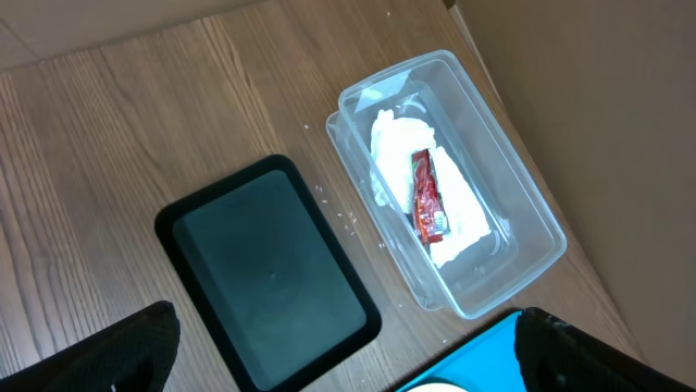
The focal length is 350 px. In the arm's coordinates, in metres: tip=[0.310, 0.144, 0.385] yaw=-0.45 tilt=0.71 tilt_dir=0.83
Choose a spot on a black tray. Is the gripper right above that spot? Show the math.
Black tray: at (266, 289)
Spot straight below the gripper: (275, 284)
Gap right in the picture ≈ -0.010 m
Gap up in the picture ≈ -0.006 m
Picture right, in the arm's axes = (cos(yaw), sin(yaw)) = (cos(-0.45), sin(-0.45)) = (0.900, -0.435)
Picture up, in the arm's axes = (-sin(yaw), cos(yaw)) = (0.435, 0.900)
Move = gap right * picture right + gap up * picture up = -0.010 * (0.900, -0.435) + (-0.006) * (0.435, 0.900) = (-0.012, -0.001) m
Goal = tip + move = (0.310, 0.144) + (-0.012, -0.001) = (0.298, 0.143) m
Length of the move = sqrt((-0.012)^2 + (-0.001)^2) = 0.012 m
Lined up (within 0.02 m)? 0.012 < 0.02, so yes
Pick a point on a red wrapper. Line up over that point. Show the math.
Red wrapper: at (426, 196)
Spot straight below the gripper: (275, 284)
Gap right in the picture ≈ 0.201 m
Gap up in the picture ≈ 0.124 m
Picture right, in the arm's axes = (cos(yaw), sin(yaw)) = (cos(-0.45), sin(-0.45)) = (0.900, -0.435)
Picture up, in the arm's axes = (-sin(yaw), cos(yaw)) = (0.435, 0.900)
Move = gap right * picture right + gap up * picture up = 0.201 * (0.900, -0.435) + 0.124 * (0.435, 0.900) = (0.235, 0.024) m
Goal = tip + move = (0.310, 0.144) + (0.235, 0.024) = (0.545, 0.168) m
Length of the move = sqrt(0.235^2 + 0.024^2) = 0.236 m
Lined up before moving (within 0.02 m)? 0.236 >= 0.02, so no
